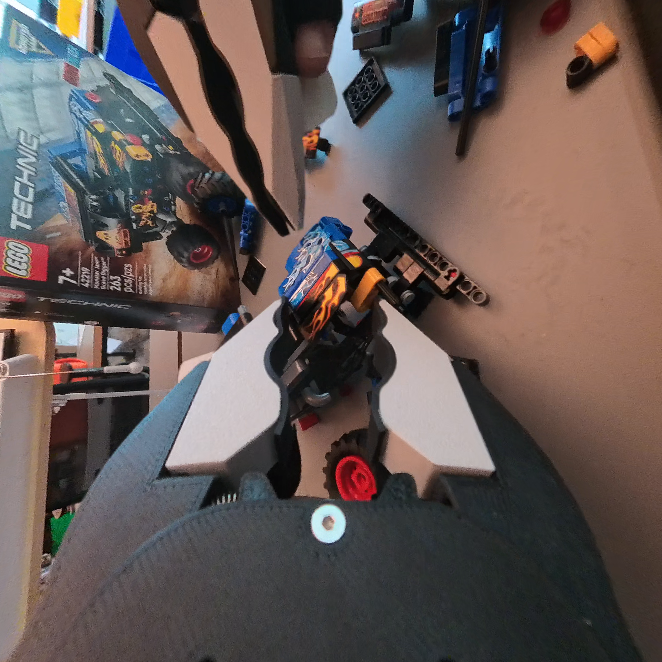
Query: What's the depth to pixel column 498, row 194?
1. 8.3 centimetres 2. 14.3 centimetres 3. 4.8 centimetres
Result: 2
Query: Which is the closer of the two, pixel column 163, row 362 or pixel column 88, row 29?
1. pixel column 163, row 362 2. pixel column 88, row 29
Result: 1
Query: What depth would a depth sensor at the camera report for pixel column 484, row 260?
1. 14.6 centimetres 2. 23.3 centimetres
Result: 1
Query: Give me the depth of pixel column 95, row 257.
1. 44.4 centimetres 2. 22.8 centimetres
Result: 2
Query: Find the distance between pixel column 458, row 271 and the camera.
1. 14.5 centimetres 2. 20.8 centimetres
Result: 1
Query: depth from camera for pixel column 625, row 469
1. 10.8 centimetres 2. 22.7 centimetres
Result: 1
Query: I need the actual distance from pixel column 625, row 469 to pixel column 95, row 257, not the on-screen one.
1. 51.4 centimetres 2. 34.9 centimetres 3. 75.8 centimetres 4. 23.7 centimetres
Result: 2
